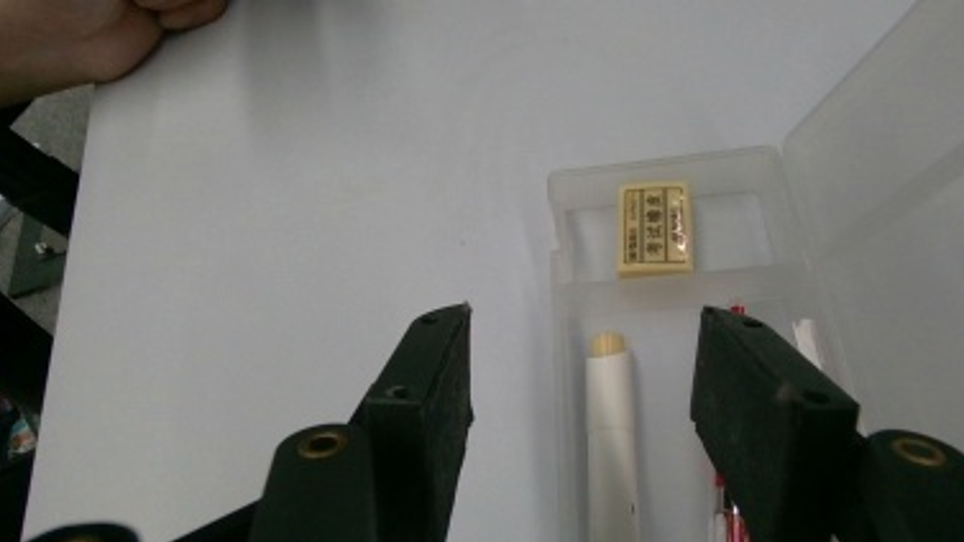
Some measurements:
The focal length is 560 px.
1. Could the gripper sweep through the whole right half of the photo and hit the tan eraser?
yes
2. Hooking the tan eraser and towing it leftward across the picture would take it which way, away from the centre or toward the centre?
toward the centre
